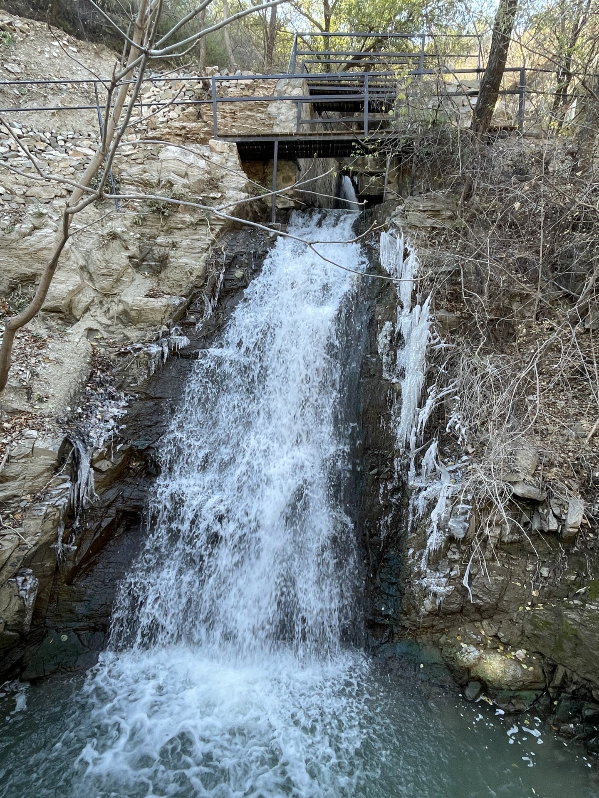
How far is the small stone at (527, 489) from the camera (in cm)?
491.4
